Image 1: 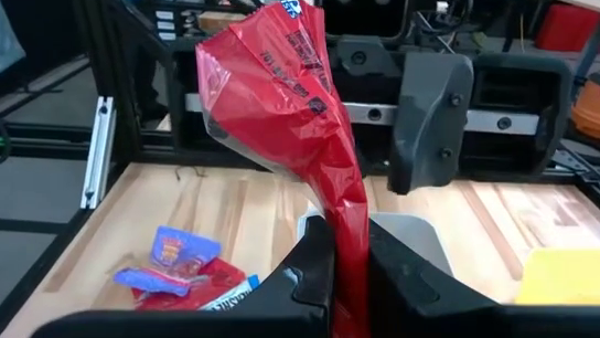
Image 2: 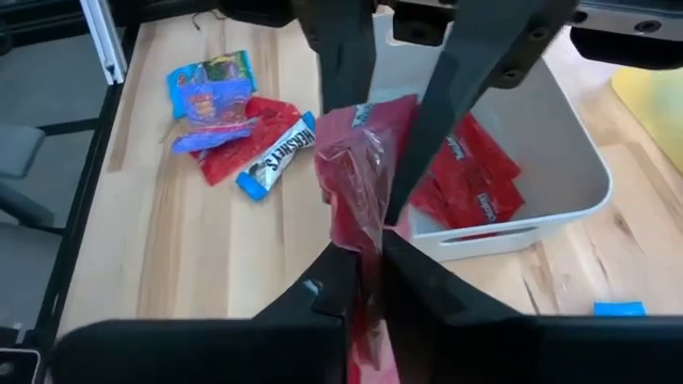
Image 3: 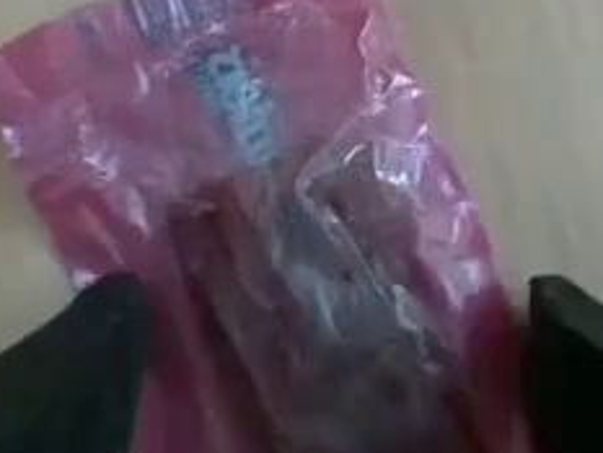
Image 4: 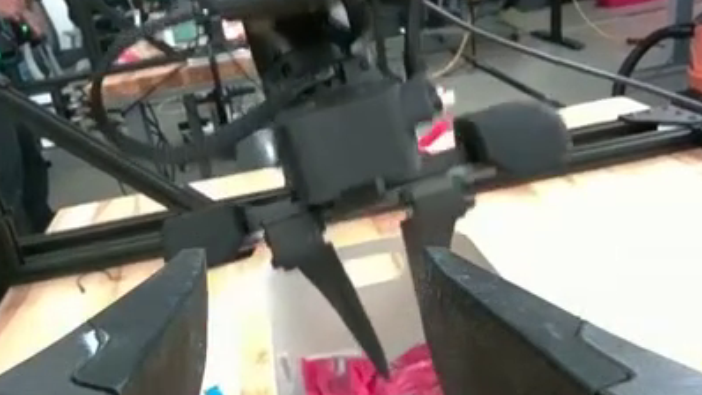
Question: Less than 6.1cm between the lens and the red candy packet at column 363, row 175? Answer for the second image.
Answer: no

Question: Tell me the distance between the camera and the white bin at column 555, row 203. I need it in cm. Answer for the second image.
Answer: Estimated at 24.4cm.

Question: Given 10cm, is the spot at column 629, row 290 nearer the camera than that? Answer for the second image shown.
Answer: no

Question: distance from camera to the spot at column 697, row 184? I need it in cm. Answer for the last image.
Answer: Somewhere near 56.8cm.

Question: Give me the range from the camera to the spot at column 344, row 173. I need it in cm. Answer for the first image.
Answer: The depth is 8.1cm.

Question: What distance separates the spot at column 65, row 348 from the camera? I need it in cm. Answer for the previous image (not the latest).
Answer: I'd say 8.3cm.

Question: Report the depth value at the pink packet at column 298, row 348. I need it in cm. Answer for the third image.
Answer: Its depth is about 9.9cm.

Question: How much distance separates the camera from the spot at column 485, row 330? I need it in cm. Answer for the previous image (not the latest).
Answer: About 10.0cm.

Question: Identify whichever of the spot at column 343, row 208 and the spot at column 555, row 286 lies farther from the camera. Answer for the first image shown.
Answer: That's the spot at column 555, row 286.

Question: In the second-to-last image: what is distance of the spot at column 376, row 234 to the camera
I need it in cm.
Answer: The depth is 10.0cm.

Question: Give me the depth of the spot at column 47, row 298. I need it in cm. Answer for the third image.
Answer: Somewhere near 10.4cm.

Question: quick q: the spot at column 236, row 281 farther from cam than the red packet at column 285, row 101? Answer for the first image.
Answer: yes

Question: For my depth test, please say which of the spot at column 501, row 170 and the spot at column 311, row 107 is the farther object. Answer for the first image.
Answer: My answer is the spot at column 501, row 170.

